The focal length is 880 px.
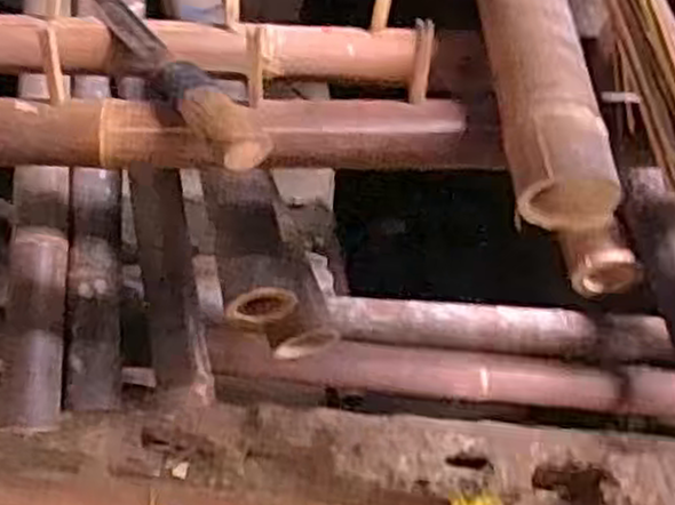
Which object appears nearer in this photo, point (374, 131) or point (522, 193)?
point (522, 193)

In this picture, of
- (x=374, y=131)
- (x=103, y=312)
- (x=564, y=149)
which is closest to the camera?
(x=564, y=149)

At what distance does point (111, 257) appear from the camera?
1.141 m

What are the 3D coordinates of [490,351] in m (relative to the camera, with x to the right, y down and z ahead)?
(0.206, 0.134, 1.302)

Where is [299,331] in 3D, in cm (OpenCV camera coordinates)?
(-4.5, 8.6, 98.4)

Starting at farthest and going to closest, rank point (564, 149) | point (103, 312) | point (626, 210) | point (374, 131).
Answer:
1. point (626, 210)
2. point (103, 312)
3. point (374, 131)
4. point (564, 149)

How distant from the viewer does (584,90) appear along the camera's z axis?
27.64 inches

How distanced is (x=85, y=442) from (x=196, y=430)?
161 millimetres

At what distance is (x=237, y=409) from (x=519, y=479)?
1.293 ft

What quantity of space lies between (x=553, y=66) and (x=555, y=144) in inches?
3.00

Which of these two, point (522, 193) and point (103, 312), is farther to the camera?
point (103, 312)

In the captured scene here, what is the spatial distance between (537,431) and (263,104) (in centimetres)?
72.9

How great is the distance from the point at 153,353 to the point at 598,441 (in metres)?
0.617

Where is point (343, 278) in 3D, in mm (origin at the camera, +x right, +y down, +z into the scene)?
(7, 54, 1986)

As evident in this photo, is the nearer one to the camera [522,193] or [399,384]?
[522,193]

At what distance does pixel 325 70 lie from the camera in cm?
83.8

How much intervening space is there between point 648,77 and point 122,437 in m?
0.826

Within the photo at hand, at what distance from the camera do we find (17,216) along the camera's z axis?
108.7 cm

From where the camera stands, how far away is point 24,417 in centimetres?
107.3

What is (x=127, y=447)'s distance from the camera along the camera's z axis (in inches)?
48.29

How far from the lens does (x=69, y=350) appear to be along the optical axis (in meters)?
1.080

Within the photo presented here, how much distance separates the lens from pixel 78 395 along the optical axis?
1.102 m

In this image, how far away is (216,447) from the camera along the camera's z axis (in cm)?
128.7
